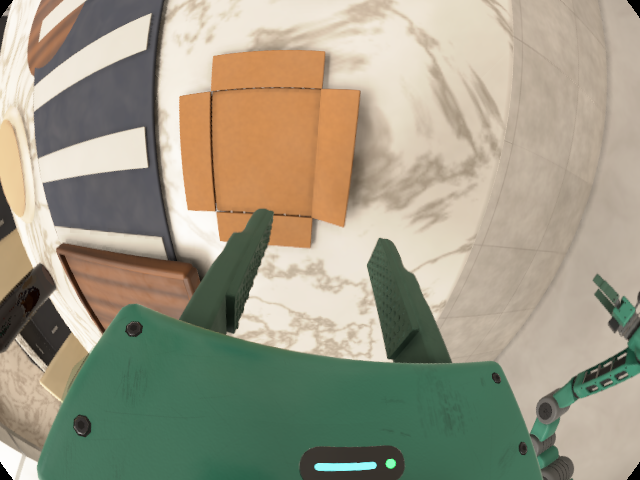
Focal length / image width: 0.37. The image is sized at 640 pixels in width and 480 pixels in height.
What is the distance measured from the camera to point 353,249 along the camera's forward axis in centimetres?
25.2

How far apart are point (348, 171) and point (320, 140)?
0.120 feet

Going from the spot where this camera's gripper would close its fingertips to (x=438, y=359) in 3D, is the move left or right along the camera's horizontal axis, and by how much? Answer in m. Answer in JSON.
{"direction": "right", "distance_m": 0.038}

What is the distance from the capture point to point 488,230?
1091mm

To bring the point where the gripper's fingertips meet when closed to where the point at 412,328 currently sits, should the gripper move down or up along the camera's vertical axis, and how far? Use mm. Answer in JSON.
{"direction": "down", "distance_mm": 36}

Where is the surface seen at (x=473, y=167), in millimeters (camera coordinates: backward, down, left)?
(-202, -76, -161)

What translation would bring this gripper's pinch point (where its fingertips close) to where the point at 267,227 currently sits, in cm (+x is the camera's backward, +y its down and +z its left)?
(3.0, -0.3, 2.9)

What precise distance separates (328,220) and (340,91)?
0.378 ft

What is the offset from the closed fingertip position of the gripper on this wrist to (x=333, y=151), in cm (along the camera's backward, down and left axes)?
(-4.0, -7.0, -0.9)

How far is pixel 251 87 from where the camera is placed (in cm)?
16.5

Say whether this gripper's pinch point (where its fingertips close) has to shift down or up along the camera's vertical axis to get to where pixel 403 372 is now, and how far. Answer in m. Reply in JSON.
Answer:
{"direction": "down", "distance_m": 0.035}

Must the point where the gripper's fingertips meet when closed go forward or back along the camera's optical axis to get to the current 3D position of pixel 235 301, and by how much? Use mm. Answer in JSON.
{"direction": "back", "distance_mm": 74}

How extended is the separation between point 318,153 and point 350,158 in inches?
1.19

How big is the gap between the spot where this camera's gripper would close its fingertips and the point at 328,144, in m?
0.09

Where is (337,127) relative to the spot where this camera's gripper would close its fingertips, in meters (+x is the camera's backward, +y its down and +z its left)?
(-0.029, -0.088, -0.012)

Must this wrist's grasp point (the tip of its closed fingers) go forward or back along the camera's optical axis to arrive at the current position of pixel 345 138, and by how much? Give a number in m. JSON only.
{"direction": "forward", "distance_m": 0.030}

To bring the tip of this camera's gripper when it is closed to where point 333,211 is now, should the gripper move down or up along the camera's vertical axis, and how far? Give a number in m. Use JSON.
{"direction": "up", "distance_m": 0.022}

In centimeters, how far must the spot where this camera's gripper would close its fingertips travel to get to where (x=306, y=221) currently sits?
8.4

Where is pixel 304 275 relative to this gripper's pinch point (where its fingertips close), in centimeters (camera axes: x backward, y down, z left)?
(-12.4, 4.5, 2.0)

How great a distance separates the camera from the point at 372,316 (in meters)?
0.30
